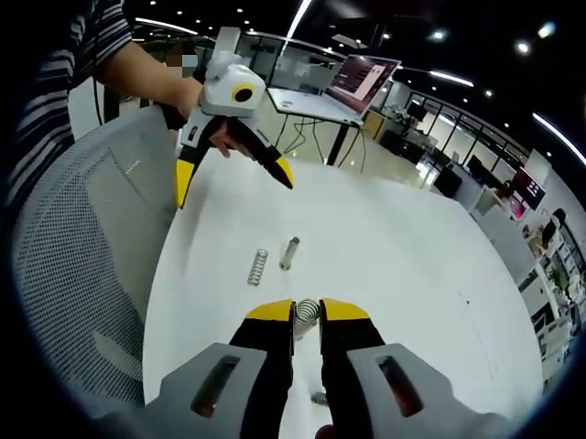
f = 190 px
Estimate the distance from the camera to the spot at (x=189, y=268). Use centimeters.
Answer: about 21.9 centimetres
Based on this photo, what's the distance between the spot at (x=414, y=292) and the spring near (x=307, y=312) in centimeters?
Answer: about 27.6 centimetres
Tell me if the spring near (x=307, y=312) is farther away than the spot at (x=414, y=292). (yes/no)
Answer: no
